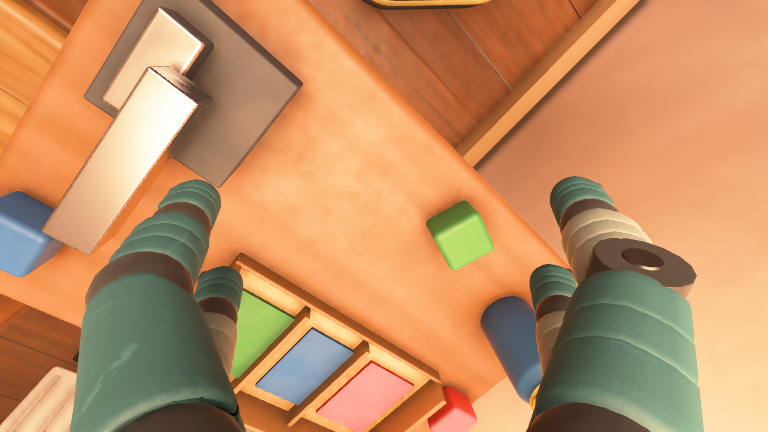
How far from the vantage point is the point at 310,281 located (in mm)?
364

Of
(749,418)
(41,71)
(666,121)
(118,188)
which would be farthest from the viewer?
(666,121)

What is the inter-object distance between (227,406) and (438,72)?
1106mm

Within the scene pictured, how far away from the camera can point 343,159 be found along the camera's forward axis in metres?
0.313

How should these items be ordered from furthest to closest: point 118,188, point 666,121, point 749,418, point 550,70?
1. point 550,70
2. point 666,121
3. point 749,418
4. point 118,188

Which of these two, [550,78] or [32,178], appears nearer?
[32,178]

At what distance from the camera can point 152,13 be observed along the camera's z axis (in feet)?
0.682

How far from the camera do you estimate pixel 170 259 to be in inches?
2.95

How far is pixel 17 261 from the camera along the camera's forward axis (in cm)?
27.0

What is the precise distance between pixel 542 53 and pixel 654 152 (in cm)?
56.7

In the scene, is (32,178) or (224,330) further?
(32,178)

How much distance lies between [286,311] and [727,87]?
32.95 inches

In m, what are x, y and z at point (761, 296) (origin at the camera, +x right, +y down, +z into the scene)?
(0.460, 0.098, 0.409)

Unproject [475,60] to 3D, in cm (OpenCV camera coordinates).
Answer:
(28.2, -47.9, 103.3)

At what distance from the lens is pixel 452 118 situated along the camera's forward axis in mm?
1098

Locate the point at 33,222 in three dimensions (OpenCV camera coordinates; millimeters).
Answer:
(-282, 5, 270)

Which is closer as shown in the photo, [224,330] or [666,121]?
[224,330]

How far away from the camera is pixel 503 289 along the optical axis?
40.6 cm

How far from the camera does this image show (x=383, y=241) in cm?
35.6

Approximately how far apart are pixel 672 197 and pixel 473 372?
44.8cm

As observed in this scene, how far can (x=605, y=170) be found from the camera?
700mm

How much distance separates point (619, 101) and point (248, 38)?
86.6cm

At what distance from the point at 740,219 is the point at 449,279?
0.439 meters
